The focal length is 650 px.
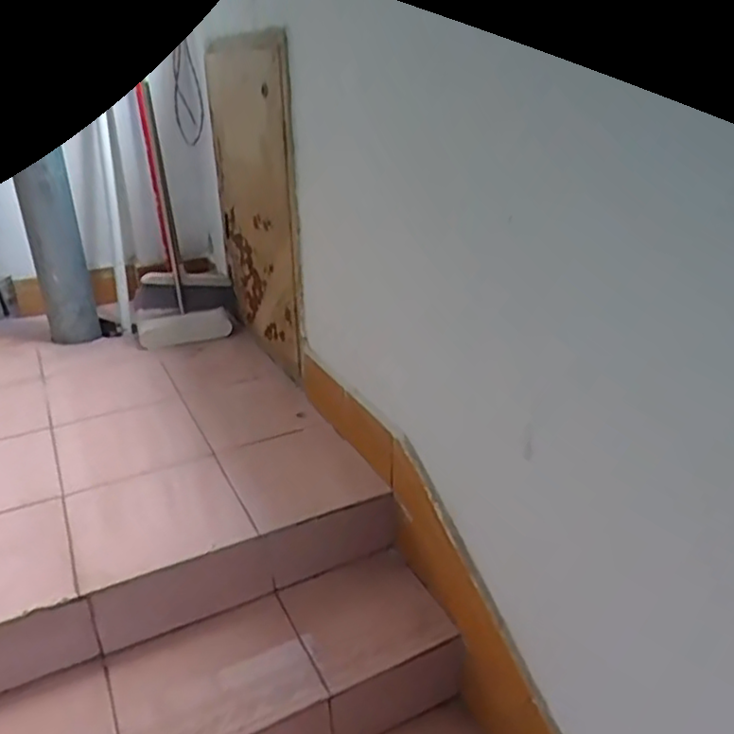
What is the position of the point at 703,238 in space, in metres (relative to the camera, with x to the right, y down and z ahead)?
(0.155, -0.059, 0.302)

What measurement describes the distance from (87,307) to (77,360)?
0.587ft

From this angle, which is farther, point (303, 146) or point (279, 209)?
point (279, 209)

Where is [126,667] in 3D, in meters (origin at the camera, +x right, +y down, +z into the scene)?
(-0.375, 0.468, 1.020)

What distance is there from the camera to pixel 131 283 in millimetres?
1843

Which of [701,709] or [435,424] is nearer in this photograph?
[701,709]

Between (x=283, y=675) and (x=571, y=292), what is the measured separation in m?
0.774

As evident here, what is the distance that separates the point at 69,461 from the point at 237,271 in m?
0.639

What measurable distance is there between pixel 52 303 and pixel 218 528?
922mm

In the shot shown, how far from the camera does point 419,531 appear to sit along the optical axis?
1111 millimetres

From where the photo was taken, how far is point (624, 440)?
0.680 metres

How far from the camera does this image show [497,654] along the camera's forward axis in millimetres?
979

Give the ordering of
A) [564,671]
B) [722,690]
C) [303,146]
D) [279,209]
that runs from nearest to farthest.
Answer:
1. [722,690]
2. [564,671]
3. [303,146]
4. [279,209]

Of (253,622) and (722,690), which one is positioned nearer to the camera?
(722,690)

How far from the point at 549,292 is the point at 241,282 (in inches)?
47.82

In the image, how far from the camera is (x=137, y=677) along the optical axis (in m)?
1.007

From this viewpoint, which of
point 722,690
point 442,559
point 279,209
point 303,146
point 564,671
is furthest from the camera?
point 279,209

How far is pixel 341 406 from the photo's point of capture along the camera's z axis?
1.300 meters

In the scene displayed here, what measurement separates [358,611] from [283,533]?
186 mm

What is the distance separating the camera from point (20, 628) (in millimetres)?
976

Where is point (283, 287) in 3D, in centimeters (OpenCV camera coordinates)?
(-18.3, -17.5, 143.0)

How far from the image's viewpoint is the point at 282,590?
114.3 cm

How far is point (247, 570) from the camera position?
1.102 m
